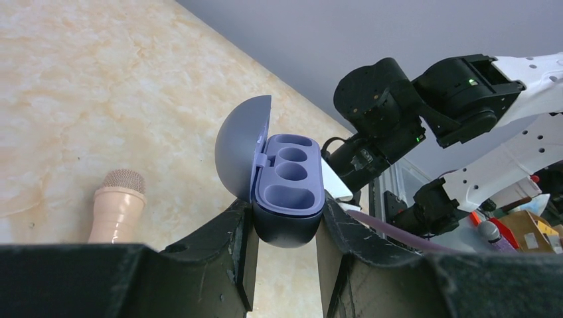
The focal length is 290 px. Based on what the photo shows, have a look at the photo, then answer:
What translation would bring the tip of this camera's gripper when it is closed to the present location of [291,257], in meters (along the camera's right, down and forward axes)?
(0.008, 0.125, 0.271)

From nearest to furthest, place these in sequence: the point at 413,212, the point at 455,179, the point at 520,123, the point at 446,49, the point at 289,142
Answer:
the point at 289,142
the point at 455,179
the point at 413,212
the point at 446,49
the point at 520,123

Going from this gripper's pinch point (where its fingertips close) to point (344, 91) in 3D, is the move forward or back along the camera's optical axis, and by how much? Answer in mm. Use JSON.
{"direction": "forward", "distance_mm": 140}

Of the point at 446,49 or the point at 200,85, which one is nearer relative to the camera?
the point at 200,85

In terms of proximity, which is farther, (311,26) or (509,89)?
(311,26)

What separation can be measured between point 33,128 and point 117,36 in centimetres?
23.7

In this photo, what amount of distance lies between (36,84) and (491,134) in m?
0.957

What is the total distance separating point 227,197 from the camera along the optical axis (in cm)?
41.7

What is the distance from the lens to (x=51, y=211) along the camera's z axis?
0.282m

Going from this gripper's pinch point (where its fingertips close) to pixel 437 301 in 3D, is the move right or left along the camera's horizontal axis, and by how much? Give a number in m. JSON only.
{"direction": "right", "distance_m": 0.019}

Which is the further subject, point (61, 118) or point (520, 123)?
point (520, 123)

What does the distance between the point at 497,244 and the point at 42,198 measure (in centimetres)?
105.0

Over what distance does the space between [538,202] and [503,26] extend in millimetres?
3230

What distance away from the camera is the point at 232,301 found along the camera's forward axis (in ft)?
0.283

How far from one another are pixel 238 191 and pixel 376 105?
19.5 centimetres

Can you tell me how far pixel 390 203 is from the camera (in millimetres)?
658

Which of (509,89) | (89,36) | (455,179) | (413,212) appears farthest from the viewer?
(413,212)

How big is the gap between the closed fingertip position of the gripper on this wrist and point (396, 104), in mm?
189

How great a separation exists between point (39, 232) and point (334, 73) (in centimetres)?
67.4

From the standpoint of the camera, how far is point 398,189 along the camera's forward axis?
0.732 metres

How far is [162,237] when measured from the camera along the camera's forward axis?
331 mm

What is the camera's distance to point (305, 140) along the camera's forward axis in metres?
0.142

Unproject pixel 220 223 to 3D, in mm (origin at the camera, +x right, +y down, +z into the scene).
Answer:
(-22, 22, 96)

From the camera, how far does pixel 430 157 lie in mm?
855

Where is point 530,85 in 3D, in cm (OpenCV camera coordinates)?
(24.5, -7.4, 28.5)

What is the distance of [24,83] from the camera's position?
34.1 centimetres

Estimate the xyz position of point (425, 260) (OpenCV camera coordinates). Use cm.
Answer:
(1.9, 1.4, 3.9)
